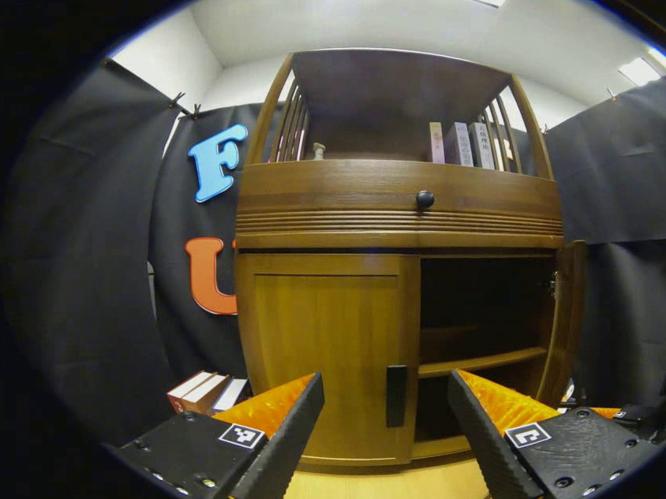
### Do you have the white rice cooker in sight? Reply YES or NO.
NO

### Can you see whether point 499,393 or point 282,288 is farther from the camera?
point 282,288

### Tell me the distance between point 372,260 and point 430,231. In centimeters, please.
9.2

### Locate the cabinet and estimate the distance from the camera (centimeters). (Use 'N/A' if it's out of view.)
399,293, 33.2 centimeters

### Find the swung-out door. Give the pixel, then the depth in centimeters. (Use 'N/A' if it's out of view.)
567,325, 26.2 centimeters

